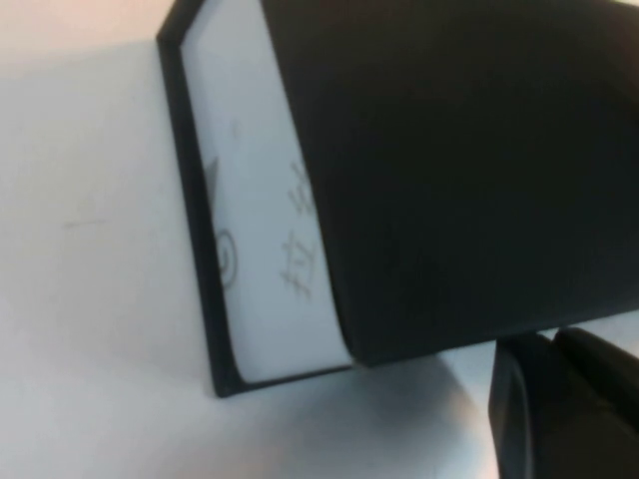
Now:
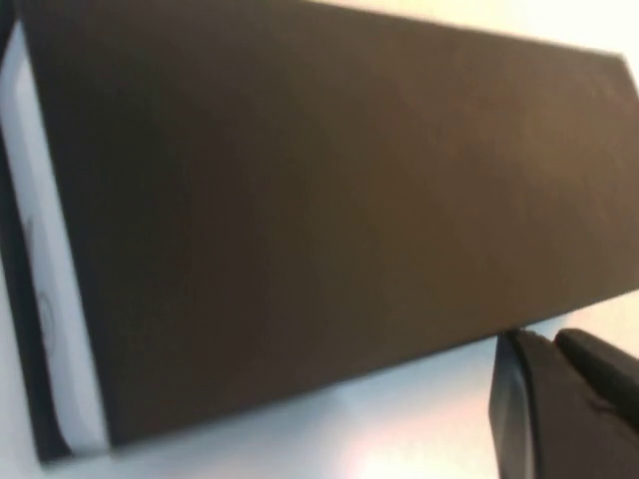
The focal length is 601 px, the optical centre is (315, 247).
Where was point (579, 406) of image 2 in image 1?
on the gripper
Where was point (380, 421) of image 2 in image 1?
hidden
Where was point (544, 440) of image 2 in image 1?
on the gripper
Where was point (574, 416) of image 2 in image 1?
on the gripper
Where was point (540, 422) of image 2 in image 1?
on the gripper
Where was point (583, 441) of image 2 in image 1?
on the gripper
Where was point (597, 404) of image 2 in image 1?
on the gripper
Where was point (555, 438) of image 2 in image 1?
on the gripper
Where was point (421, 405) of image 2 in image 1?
hidden
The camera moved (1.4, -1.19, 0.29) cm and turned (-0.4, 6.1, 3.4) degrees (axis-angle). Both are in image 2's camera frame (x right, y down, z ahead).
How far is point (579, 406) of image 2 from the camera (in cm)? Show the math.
Same point in image 1: it moves with the camera, so can't triangulate
Estimated depth ≈ 8.2 cm
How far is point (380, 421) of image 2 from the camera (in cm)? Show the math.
Same point in image 1: hidden, so can't triangulate
Estimated depth ≈ 14.1 cm
